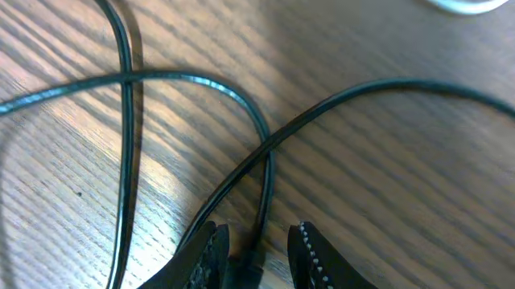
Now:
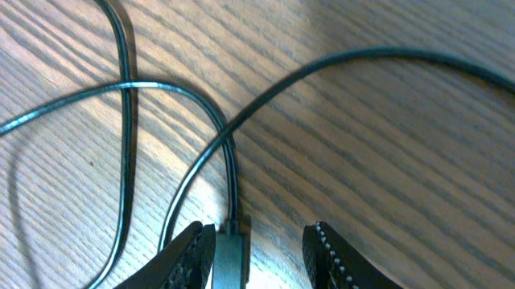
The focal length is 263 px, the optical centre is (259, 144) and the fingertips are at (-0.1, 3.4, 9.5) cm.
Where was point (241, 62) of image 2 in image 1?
[263, 83]
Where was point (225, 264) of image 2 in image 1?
out of view
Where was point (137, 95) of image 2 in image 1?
[141, 114]
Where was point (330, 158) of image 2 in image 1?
[358, 195]
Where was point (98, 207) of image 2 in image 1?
[86, 247]
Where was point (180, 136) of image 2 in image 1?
[191, 164]
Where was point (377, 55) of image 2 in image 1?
[410, 87]
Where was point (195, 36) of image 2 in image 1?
[212, 52]
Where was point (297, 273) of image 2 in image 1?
out of view
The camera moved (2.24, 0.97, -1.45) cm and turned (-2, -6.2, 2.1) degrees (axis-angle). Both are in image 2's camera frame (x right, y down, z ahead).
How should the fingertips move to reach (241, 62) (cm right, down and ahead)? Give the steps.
In image 1: (263, 83)
Lens distortion: small
With the camera's turn undone = (263, 83) rotated by (2, 6.2, -2.1) degrees = (289, 72)
Parallax in x = 289 − 241 = 48 px
Pixels from centre = 289 − 259 = 30 px
Depth = (focal length × move right − pixels from centre × move ahead) ÷ parallax = (263 × 2.24 − 30 × (-1.45)) ÷ 48 = (589.12 − (-43.5)) ÷ 48 = 632.62 ÷ 48 = 13.2 cm
Right of the camera = (x − centre x) × depth ÷ focal length = (241 − 259) × 13.2 ÷ 263 = -0.9 cm
Down from the camera = (y − centre y) × depth ÷ focal length = (62 − 144) × 13.2 ÷ 263 = -4.1 cm
Offset = (right, down, depth) − fingertips = (-0.9, -4.1, 13.2) − (-0.1, 3.4, 9.5) = (-0.8, -7.5, 3.7) cm
If I closed now, would that point be between the fingertips? no
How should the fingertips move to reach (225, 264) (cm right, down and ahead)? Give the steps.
In image 1: out of view, so can't triangulate
Depth ≈ 11.5 cm
Right of the camera = (x − centre x) × depth ÷ focal length = (225 − 259) × 11.5 ÷ 263 = -1.5 cm
Down from the camera = (y − centre y) × depth ÷ focal length = (264 − 144) × 11.5 ÷ 263 = 5.2 cm
Offset = (right, down, depth) − fingertips = (-1.5, 5.2, 11.5) − (-0.1, 3.4, 9.5) = (-1.4, 1.8, 2.0) cm
If I closed now, would that point be between the fingertips? no
